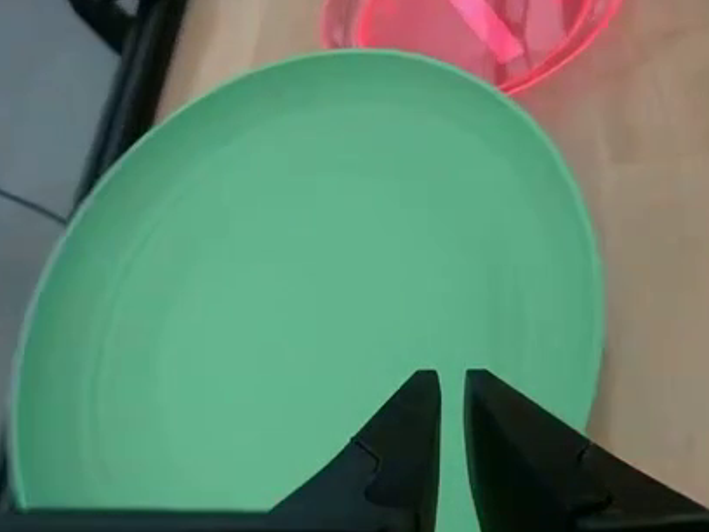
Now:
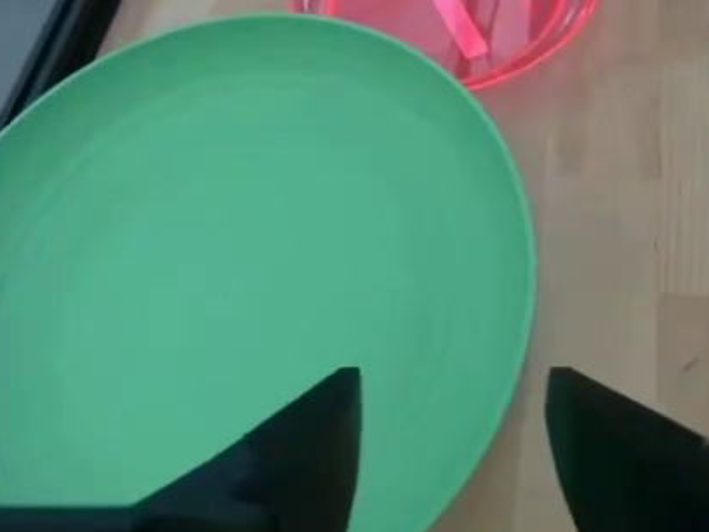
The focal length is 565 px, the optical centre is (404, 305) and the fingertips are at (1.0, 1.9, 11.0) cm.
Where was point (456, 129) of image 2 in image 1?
[501, 135]
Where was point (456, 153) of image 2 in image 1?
[504, 159]
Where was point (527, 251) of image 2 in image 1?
[590, 246]
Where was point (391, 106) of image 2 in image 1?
[435, 123]
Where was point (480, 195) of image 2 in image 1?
[534, 197]
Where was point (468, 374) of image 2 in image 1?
[547, 373]
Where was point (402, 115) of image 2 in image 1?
[446, 130]
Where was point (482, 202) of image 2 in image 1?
[537, 204]
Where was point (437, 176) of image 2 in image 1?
[489, 184]
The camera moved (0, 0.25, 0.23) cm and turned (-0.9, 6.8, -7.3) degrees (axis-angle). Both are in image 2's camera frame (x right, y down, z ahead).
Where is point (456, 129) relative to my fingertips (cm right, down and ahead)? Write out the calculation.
Same point in image 1: (501, 135)
Lens distortion: small
With the camera's turn undone = (501, 135) rotated by (0.9, -6.8, 7.3) degrees = (455, 137)
Parallax in y = 137 - 129 = 8 px, too small to triangulate
Estimated depth ≈ 22.1 cm
Right of the camera = (x - centre x) · depth / focal length = (456 - 404) · 22.1 / 565 = 2.0 cm
Down from the camera = (y - centre y) · depth / focal length = (129 - 305) · 22.1 / 565 = -6.9 cm
Offset = (right, down, depth) - fingertips = (2.0, -6.9, 22.1) - (1.0, 1.9, 11.0) = (1.0, -8.8, 11.1) cm
If I closed now, would that point be between the fingertips? no
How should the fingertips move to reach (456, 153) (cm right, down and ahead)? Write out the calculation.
Same point in image 1: (504, 159)
Lens distortion: small
With the camera's turn undone = (504, 159) rotated by (0.9, -6.8, 7.3) degrees = (454, 161)
Parallax in y = 161 - 153 = 8 px, too small to triangulate
Estimated depth ≈ 22.2 cm
Right of the camera = (x - centre x) · depth / focal length = (456 - 404) · 22.2 / 565 = 2.0 cm
Down from the camera = (y - centre y) · depth / focal length = (153 - 305) · 22.2 / 565 = -6.0 cm
Offset = (right, down, depth) - fingertips = (2.0, -6.0, 22.2) - (1.0, 1.9, 11.0) = (1.0, -7.9, 11.2) cm
If I closed now, would that point be between the fingertips? no
